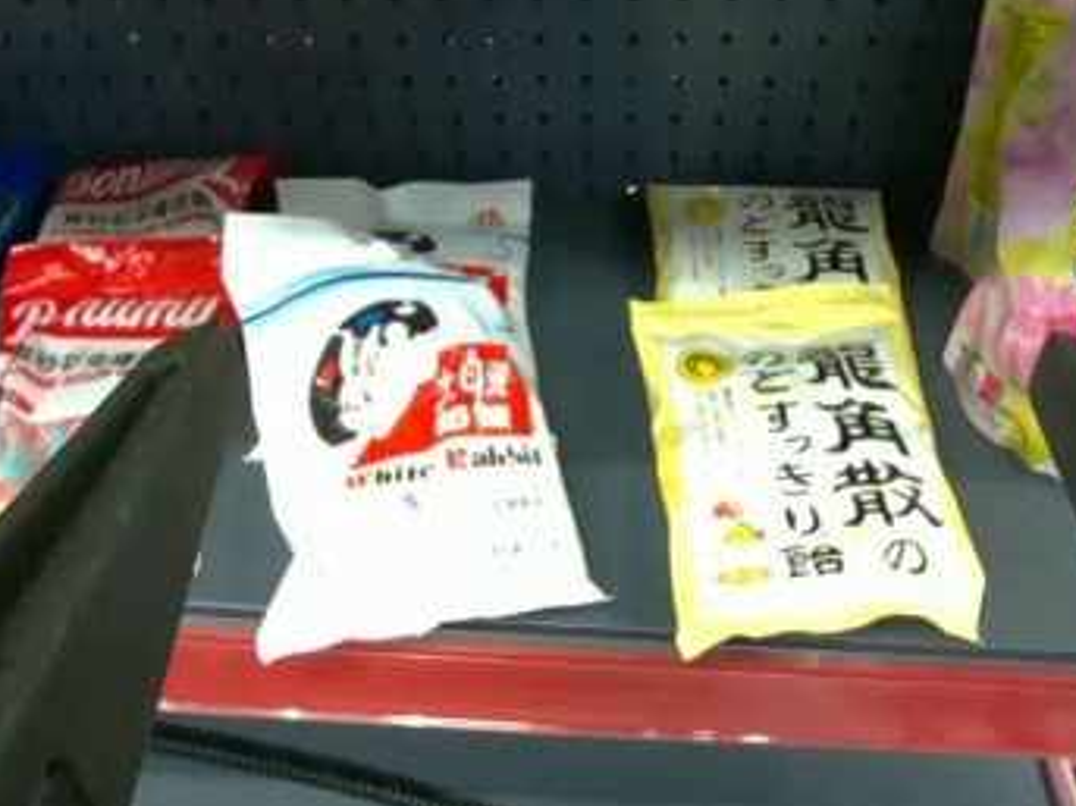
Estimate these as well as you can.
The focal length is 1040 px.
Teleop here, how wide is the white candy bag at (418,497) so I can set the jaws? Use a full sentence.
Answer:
The true width of the white candy bag at (418,497) is 103 millimeters.
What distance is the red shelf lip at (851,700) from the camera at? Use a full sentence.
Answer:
Seen from the camera, the red shelf lip at (851,700) lies at a depth of 348 millimeters.
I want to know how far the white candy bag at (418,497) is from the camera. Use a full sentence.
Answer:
The scene depth at the white candy bag at (418,497) is 348 millimeters.
